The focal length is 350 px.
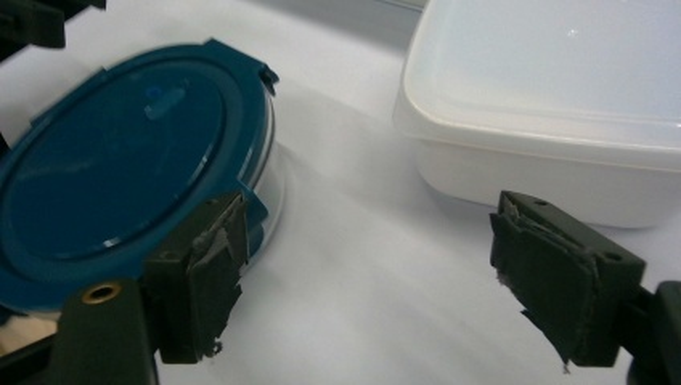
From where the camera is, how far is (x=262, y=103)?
157 millimetres

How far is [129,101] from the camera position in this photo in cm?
17.7

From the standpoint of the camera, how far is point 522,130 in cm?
12.1

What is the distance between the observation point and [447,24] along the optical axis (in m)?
0.155

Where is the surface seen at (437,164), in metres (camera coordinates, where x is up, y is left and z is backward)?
(0.013, -0.045, -0.160)

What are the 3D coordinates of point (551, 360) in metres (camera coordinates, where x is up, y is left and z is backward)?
(-0.068, -0.086, -0.140)

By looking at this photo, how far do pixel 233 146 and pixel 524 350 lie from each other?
0.486ft

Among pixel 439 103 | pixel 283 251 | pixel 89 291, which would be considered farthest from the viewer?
pixel 283 251

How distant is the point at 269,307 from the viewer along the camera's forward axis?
0.591ft

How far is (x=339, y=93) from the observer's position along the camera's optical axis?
0.809ft

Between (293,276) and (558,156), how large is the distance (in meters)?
0.133

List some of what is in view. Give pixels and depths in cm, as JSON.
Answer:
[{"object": "dark blue clip lid", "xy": [113, 178], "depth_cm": 15.1}]

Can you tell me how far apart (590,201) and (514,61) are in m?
0.065

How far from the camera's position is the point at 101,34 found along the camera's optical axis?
37.7cm

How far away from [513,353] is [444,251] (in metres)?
0.052

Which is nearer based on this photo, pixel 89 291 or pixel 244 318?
pixel 89 291

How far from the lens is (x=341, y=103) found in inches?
9.50

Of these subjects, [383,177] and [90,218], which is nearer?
[90,218]
